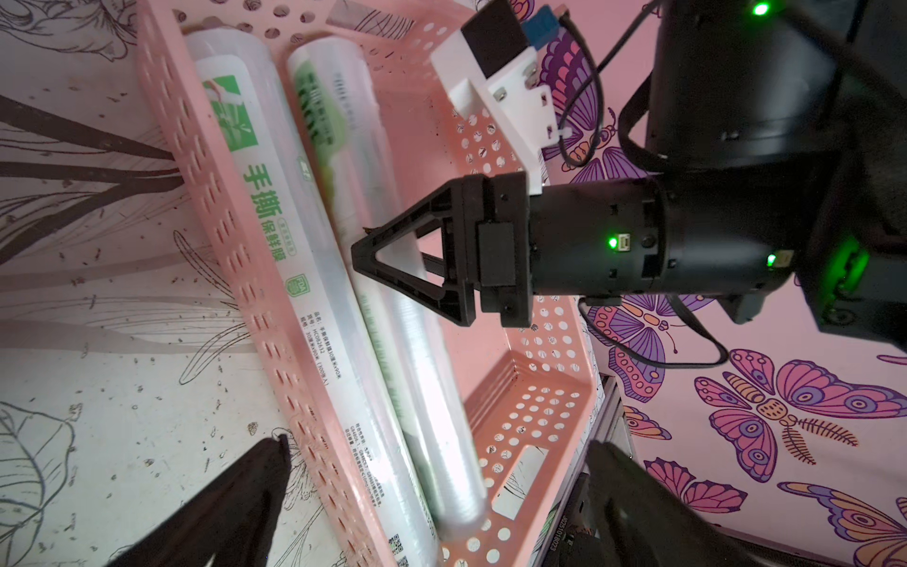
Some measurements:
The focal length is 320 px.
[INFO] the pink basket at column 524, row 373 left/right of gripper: right
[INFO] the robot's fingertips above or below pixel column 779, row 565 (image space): above
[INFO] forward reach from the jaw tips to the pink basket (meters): 0.21
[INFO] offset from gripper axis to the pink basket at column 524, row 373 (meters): right by 0.10, down by 0.16
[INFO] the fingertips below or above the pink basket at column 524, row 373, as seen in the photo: below
